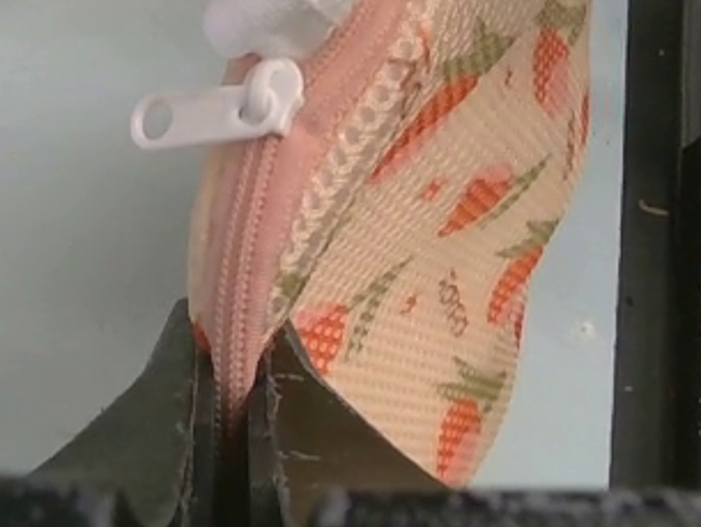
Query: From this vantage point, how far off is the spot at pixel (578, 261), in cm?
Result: approx. 43.1 cm
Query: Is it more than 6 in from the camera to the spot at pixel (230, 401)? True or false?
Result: false
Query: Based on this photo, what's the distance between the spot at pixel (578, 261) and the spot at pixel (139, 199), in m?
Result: approx. 0.204 m
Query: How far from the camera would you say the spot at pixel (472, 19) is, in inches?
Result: approx. 5.6 in
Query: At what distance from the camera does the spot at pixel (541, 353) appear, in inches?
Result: approx. 16.3 in
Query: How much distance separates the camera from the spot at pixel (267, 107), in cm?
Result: approx. 10.8 cm
